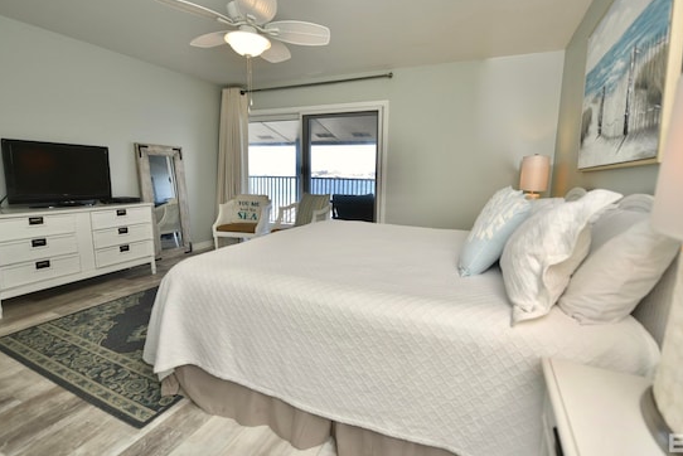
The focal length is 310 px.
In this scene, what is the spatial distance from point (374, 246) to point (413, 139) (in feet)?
7.09

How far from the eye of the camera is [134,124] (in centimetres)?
361

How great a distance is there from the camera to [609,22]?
66.2 inches

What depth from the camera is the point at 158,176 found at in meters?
3.91

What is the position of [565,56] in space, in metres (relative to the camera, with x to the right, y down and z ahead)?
(2.24, -1.72, 2.94)

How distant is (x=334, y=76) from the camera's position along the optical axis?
12.9 ft

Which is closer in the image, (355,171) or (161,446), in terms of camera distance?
(161,446)

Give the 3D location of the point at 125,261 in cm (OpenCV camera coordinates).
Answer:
(-220, 33, 322)

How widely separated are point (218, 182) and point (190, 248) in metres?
1.08

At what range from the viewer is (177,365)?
56.8 inches

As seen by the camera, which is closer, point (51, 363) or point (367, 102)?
point (51, 363)

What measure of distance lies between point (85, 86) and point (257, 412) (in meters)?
3.64

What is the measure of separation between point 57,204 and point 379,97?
349 centimetres

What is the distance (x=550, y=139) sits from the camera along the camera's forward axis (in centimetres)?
313

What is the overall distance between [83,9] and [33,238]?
190 cm

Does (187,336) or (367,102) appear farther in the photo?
(367,102)

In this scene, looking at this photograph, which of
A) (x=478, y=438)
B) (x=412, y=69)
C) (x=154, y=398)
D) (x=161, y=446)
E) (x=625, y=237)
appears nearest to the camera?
(x=625, y=237)

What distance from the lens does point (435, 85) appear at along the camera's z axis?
11.4ft

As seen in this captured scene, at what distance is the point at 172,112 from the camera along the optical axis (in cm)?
401

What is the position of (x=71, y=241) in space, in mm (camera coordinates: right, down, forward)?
(-2372, 110, 2786)

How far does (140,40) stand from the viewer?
10.1 ft

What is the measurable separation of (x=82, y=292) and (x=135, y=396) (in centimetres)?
189

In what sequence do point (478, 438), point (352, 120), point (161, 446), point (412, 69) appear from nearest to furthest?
point (478, 438), point (161, 446), point (412, 69), point (352, 120)
